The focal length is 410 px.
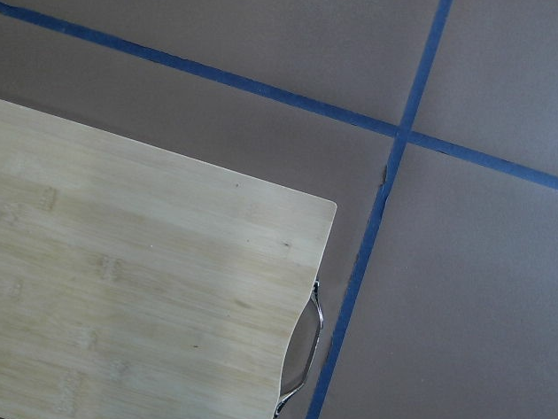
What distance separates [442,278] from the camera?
35.2 centimetres

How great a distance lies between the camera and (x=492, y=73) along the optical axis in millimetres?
348

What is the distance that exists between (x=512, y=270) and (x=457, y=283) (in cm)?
5.0

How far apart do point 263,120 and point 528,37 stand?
0.24 metres

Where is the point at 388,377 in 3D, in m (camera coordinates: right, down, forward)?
(0.094, 0.145, 0.352)

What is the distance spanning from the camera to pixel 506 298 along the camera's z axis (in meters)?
0.35

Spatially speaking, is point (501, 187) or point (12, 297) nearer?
point (12, 297)

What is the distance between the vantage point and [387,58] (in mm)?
344

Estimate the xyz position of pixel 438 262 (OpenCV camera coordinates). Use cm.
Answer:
(13.7, 4.6, 35.1)

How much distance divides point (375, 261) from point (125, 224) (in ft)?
0.69

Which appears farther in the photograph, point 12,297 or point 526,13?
point 526,13

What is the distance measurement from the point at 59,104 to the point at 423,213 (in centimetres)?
31.6

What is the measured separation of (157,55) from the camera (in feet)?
1.11

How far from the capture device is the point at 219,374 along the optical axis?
337 mm

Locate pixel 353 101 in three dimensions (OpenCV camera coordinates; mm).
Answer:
(63, -91, 344)

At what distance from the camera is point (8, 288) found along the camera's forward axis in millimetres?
325

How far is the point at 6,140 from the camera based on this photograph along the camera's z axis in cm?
32.4

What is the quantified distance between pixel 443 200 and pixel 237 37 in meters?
0.22

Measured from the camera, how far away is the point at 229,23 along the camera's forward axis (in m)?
0.34

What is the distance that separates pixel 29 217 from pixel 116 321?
0.11m
